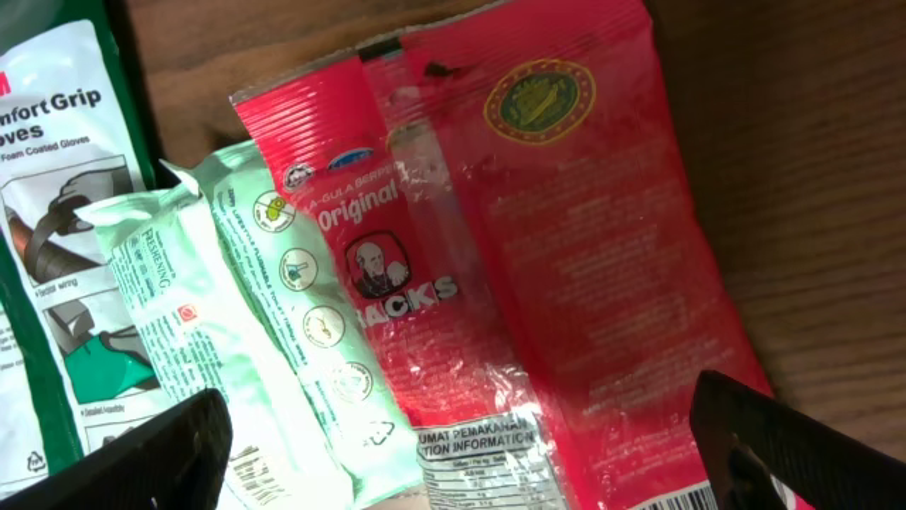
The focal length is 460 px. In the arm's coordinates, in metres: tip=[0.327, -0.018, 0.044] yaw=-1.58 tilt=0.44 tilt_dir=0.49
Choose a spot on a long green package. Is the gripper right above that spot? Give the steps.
Long green package: at (213, 349)
Going straight down, the gripper lands at: (470, 381)
Error right in the picture ≈ -0.084 m
Error up in the picture ≈ 0.001 m
Picture right, in the arm's axes = (cos(yaw), sin(yaw)) = (cos(-1.58), sin(-1.58)) = (-0.009, -1.000)
Picture up, in the arm's axes = (-sin(yaw), cos(yaw)) = (1.000, -0.009)
Move = error right × picture right + error up × picture up = -0.084 × (-0.009, -1.000) + 0.001 × (1.000, -0.009) = (0.002, 0.084) m
New position = tip + move = (0.327, -0.018) + (0.002, 0.084) = (0.329, 0.066) m
Length of the move = √(0.002² + 0.084²) = 0.084 m
Lined up (within 0.02 m)? 0.084 ≥ 0.02, so no
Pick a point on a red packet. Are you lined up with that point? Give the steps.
Red packet: at (467, 143)
Going straight down, the gripper lands at: (470, 381)
Error right in the picture ≈ -0.001 m
Error up in the picture ≈ 0.061 m
Picture right, in the arm's axes = (cos(yaw), sin(yaw)) = (cos(-1.58), sin(-1.58)) = (-0.009, -1.000)
Picture up, in the arm's axes = (-sin(yaw), cos(yaw)) = (1.000, -0.009)
Move = error right × picture right + error up × picture up = -0.001 × (-0.009, -1.000) + 0.061 × (1.000, -0.009) = (0.061, 0.000) m
New position = tip + move = (0.327, -0.018) + (0.061, 0.000) = (0.388, -0.018) m
Length of the move = √(0.061² + 0.000²) = 0.061 m
Lined up (within 0.02 m)? 0.061 ≥ 0.02, so no
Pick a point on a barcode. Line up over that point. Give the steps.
Barcode: at (262, 488)
Going straight down, the gripper lands at: (470, 381)
Error right in the picture ≈ -0.071 m
Error up in the picture ≈ -0.045 m
Picture right, in the arm's axes = (cos(yaw), sin(yaw)) = (cos(-1.58), sin(-1.58)) = (-0.009, -1.000)
Picture up, in the arm's axes = (-sin(yaw), cos(yaw)) = (1.000, -0.009)
Move = error right × picture right + error up × picture up = -0.071 × (-0.009, -1.000) + (-0.045) × (1.000, -0.009) = (-0.044, 0.071) m
New position = tip + move = (0.327, -0.018) + (-0.044, 0.071) = (0.283, 0.053) m
Length of the move = √((-0.044)² + 0.071²) = 0.084 m
Lined up to begin with (within 0.02 m)? 0.084 ≥ 0.02, so no
